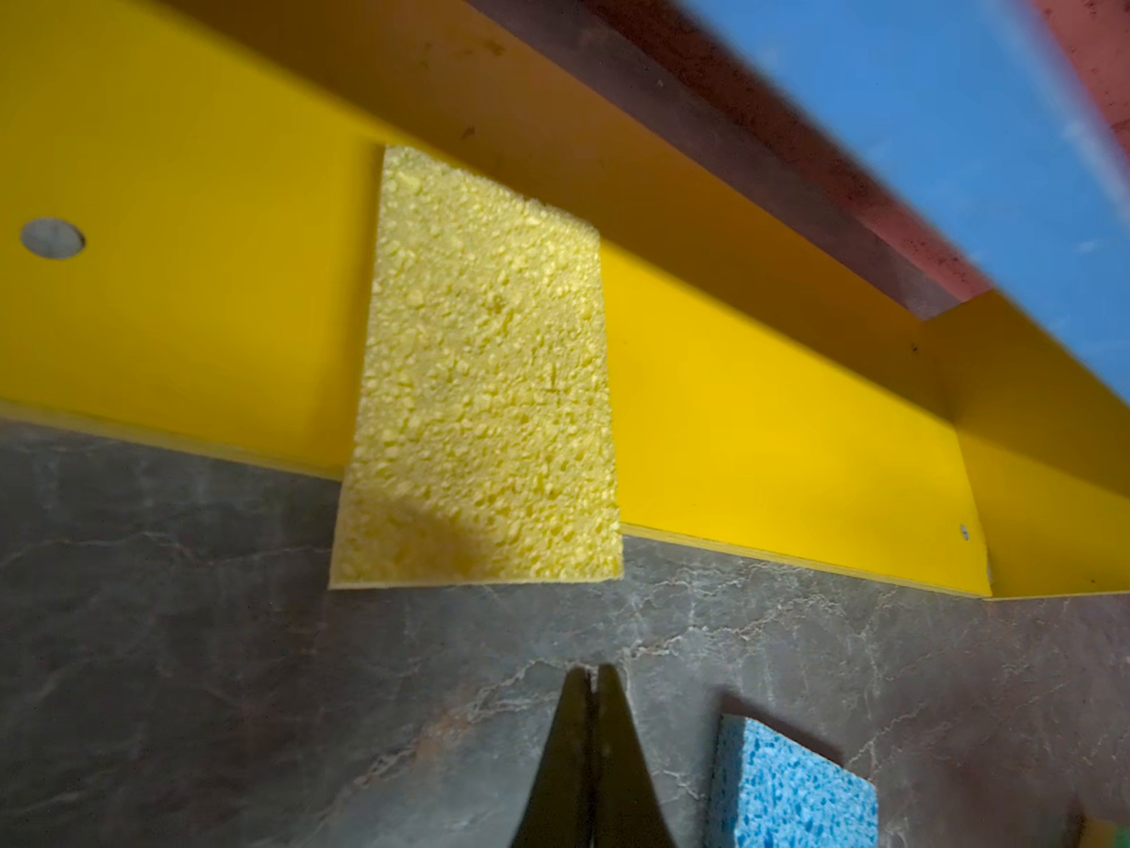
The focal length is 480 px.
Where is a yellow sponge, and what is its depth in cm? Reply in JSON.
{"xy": [481, 472], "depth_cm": 12.6}
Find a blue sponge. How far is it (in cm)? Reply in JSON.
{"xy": [782, 799], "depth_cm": 16.5}
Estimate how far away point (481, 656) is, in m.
0.138
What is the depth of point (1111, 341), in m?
0.065
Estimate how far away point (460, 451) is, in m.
0.125
